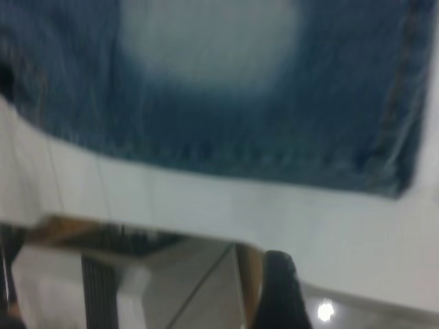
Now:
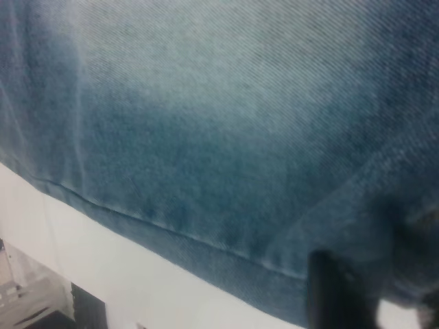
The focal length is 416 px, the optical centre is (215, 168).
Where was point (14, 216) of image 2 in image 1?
[86, 196]
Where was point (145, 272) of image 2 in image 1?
[197, 199]
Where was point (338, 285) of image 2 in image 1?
on the gripper
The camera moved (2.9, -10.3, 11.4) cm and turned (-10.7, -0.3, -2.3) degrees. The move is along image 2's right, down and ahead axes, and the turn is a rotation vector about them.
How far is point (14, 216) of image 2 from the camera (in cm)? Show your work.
Match in image 1: (86, 196)
Lens distortion: small
Without the rotation = (86, 196) rotated by (10.7, 0.3, 2.3) degrees = (88, 113)
Parallax in y = 113 - 216 = -103 px
Pixels from centre = 113 - 168 = -55 px
Depth = (focal length * move down - pixels from centre * move ahead) / parallax = (416 * (-10.3) - (-55) * 11.4) / (-103) = (-4284.8 - (-627)) / (-103) = -3657.8 / (-103) = 35.5 cm
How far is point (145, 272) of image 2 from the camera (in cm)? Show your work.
Match in image 1: (197, 199)
Lens distortion: small
Without the rotation = (197, 199) rotated by (10.7, 0.3, 2.3) degrees = (199, 120)
Parallax in y = 120 - 272 = -152 px
Pixels from centre = 120 - 168 = -48 px
Depth = (focal length * move down - pixels from centre * move ahead) / parallax = (416 * (-10.3) - (-48) * 11.4) / (-152) = (-4284.8 - (-547.2)) / (-152) = -3737.6 / (-152) = 24.6 cm
